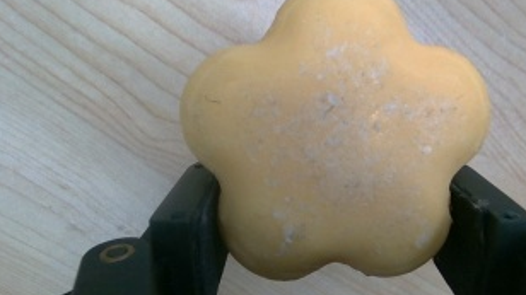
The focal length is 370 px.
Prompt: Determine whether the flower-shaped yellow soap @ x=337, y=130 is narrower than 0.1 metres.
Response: Yes.

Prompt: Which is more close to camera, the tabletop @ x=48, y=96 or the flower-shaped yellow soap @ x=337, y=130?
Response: The flower-shaped yellow soap is closer to the camera.

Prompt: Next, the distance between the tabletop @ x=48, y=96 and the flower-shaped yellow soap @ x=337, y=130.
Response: My estimate is 12.7 centimetres.

